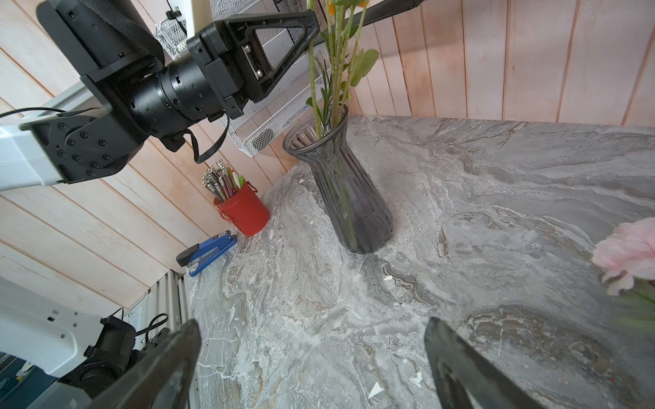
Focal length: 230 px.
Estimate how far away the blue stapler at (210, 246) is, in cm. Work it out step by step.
Real size ≈ 15.0 cm
Edge pixels: (184, 266), (230, 232)
Size in the image = √((230 − 184)² + (266 − 232)²) = 57 px
Distance = focal length × real size ÷ size in the image = 230 × 15.0 ÷ 57 = 60.5 cm
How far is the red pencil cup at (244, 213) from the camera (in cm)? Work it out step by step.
Real size ≈ 11.2 cm
Edge pixels: (234, 195), (256, 233)
Size in the image = √((256 − 234)² + (233 − 195)²) = 44 px
Distance = focal length × real size ÷ size in the image = 230 × 11.2 ÷ 44 = 58.5 cm
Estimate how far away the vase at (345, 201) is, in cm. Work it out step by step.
Real size ≈ 22.6 cm
Edge pixels: (311, 117), (367, 252)
Size in the image = √((367 − 311)² + (252 − 117)²) = 146 px
Distance = focal length × real size ÷ size in the image = 230 × 22.6 ÷ 146 = 35.6 cm
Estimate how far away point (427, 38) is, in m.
0.481
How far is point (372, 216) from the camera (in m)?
0.368
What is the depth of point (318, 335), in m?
0.340
